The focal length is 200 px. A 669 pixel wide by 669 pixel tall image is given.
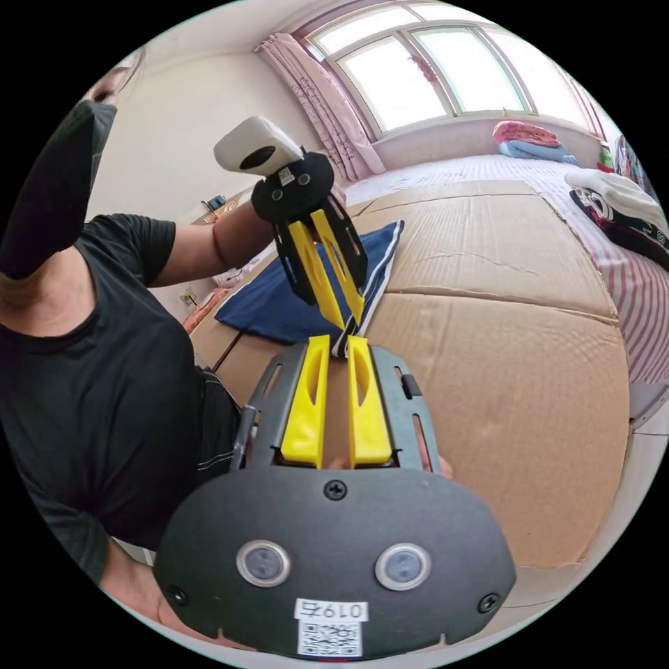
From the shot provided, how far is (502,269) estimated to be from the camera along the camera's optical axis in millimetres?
353

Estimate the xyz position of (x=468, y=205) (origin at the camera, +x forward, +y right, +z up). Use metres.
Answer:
(0.619, 0.571, 0.584)

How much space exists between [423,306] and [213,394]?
638 mm

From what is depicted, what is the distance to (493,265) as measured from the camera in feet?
1.225

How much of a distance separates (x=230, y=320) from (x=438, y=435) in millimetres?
998

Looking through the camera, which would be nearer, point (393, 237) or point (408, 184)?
point (393, 237)

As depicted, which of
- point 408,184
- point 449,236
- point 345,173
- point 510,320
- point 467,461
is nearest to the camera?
point 467,461

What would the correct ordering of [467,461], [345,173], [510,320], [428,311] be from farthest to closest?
[345,173], [428,311], [510,320], [467,461]

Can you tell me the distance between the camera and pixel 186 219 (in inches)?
77.61

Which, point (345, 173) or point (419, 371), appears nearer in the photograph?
point (419, 371)

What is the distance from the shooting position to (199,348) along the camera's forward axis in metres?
1.004

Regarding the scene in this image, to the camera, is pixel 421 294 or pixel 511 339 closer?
pixel 511 339

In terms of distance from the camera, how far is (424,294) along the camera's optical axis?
0.428 m

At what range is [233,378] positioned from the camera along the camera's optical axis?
622 mm

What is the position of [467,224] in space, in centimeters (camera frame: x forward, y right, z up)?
(52.9, 45.9, 40.6)

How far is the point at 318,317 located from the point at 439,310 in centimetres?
30.8

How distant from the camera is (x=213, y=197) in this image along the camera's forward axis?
7.069 ft

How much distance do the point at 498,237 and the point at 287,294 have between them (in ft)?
2.460

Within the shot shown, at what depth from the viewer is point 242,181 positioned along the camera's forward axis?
7.858 feet

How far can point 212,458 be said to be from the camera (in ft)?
1.305

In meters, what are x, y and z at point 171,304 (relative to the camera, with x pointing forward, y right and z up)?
(2.173, -2.335, 0.518)

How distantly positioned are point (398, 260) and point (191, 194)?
11.034 ft

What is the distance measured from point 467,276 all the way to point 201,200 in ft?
11.306
